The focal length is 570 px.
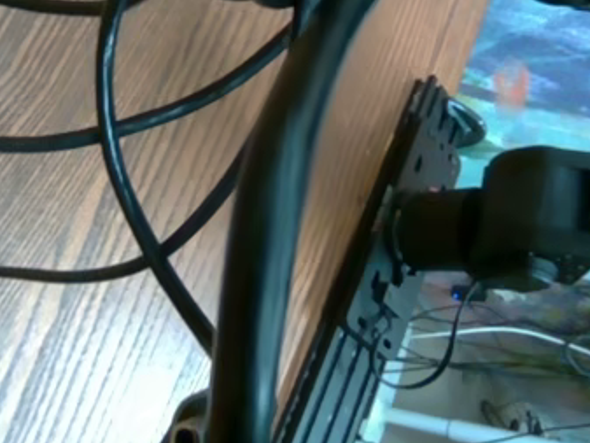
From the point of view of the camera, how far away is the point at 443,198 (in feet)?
1.37

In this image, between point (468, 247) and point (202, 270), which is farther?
point (468, 247)

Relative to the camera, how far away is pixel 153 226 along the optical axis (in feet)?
1.11

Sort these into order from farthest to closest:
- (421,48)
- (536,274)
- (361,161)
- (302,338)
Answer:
(421,48), (361,161), (302,338), (536,274)

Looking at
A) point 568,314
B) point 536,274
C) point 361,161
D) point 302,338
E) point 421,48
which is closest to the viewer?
point 536,274

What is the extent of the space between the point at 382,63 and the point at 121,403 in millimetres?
354

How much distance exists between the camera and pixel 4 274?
0.903 ft

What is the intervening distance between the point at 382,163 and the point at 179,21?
0.22 m

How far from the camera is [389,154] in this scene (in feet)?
1.65

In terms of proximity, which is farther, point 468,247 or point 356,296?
point 356,296

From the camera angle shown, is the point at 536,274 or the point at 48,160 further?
the point at 536,274

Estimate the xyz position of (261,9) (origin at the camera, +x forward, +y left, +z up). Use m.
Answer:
(0.411, 0.025, 0.151)

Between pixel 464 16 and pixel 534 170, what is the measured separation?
306mm

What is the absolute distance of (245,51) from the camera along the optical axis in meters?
0.40

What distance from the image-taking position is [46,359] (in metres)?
0.29

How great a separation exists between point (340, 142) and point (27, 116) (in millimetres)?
249

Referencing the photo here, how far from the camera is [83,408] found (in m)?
0.30

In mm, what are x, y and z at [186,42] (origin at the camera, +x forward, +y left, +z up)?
(364, 71, 115)

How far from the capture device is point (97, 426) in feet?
1.00

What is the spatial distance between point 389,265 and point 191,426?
38.0cm

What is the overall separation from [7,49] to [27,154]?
55 millimetres

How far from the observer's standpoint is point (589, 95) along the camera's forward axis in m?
1.03

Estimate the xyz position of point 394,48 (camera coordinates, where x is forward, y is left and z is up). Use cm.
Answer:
(52.3, -8.6, 15.3)
